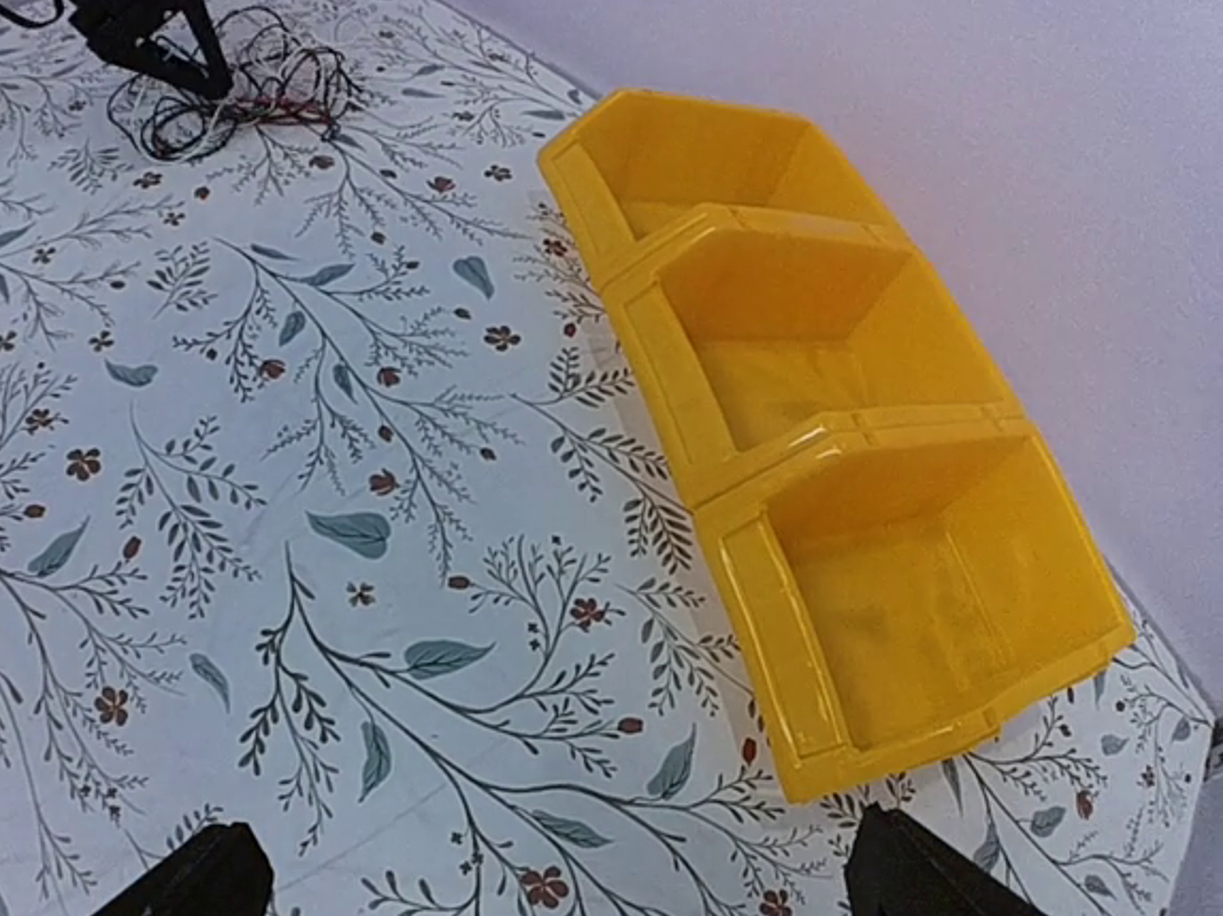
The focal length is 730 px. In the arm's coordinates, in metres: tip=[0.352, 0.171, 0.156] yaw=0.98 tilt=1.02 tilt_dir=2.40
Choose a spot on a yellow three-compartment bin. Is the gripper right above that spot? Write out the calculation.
Yellow three-compartment bin: pixel (917, 586)
Going straight down, the gripper lands at: (445, 885)
Gap right in the picture ≈ 0.222 m
Gap up in the picture ≈ 0.126 m
Picture right, in the arm's axes = (cos(yaw), sin(yaw)) = (cos(0.98), sin(0.98)) = (0.557, 0.830)
Picture up, in the arm's axes = (-sin(yaw), cos(yaw)) = (-0.830, 0.557)
Move = gap right × picture right + gap up × picture up = 0.222 × (0.557, 0.830) + 0.126 × (-0.830, 0.557) = (0.019, 0.254) m
Target = tip + move = (0.352, 0.171) + (0.019, 0.254) = (0.371, 0.425) m
Length of the move = √(0.019² + 0.254²) = 0.255 m
Lined up (within 0.02 m)? 0.255 ≥ 0.02, so no
